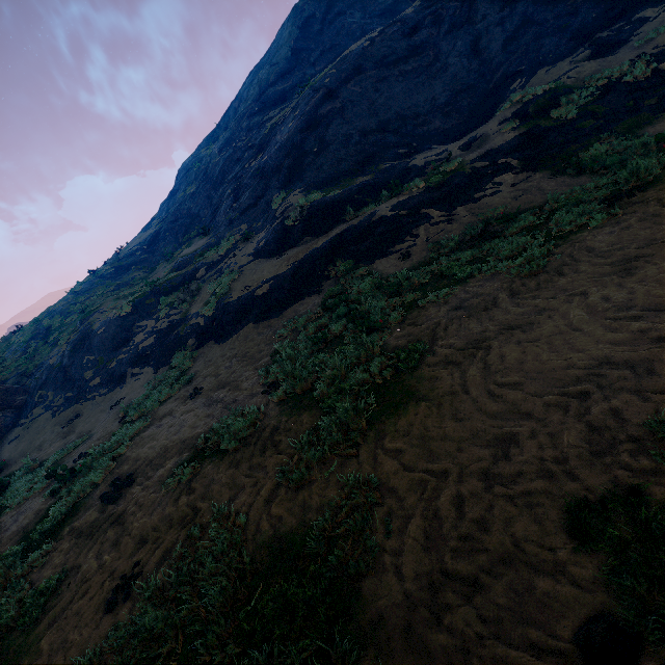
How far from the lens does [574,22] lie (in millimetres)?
14805

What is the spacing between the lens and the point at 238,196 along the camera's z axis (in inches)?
819

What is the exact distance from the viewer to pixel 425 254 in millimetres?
9422

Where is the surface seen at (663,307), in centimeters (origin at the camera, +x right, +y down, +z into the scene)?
(334, -26, 336)

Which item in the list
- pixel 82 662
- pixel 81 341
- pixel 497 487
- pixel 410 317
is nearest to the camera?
pixel 497 487

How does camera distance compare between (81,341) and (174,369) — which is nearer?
(174,369)

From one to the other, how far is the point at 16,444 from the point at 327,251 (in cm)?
1577

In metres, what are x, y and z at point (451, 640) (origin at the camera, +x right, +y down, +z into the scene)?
(0.67, 1.74, 1.88)

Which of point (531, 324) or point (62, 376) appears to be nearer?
point (531, 324)

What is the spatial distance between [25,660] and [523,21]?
2603 centimetres

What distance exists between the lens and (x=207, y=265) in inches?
689

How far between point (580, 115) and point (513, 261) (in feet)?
27.6

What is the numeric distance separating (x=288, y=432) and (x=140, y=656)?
8.48ft

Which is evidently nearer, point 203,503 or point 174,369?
point 203,503

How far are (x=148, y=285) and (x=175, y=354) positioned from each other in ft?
30.7

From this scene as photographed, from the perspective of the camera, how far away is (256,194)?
1917 centimetres

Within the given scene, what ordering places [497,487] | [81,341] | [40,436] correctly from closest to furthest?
1. [497,487]
2. [40,436]
3. [81,341]

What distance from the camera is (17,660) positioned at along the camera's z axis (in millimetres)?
3465

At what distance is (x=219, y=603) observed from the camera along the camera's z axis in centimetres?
276

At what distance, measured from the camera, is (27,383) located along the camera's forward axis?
18078mm

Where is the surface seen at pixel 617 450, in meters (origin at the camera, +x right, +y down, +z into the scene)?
(2.01, 0.83, 2.35)

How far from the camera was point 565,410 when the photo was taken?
285 centimetres

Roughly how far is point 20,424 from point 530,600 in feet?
69.7
